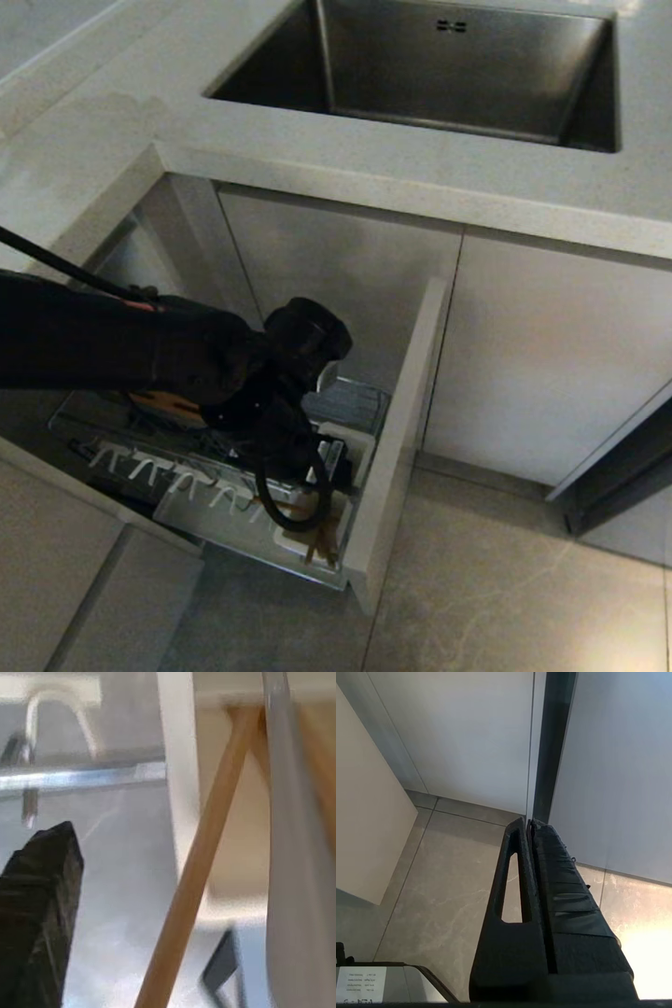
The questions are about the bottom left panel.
| direct distance the light-wood chopsticks seen at (194,890)–the point at (134,871) | 76.2 centimeters |
| the point at (196,844) depth | 17.2 centimeters |
| the light-wood chopsticks seen at (194,890) z distance from camera | 16.3 centimeters |
| farther object (the point at (6,1001) | the point at (134,871)) | the point at (134,871) |
| real distance the point at (6,1001) to the point at (234,991) | 72.0 centimeters |
| the point at (234,991) or the point at (19,932) nearer camera | the point at (19,932) |
| depth to the point at (244,837) | 21.5 centimeters |
| lens-to-point at (247,964) distance | 73.3 centimeters |
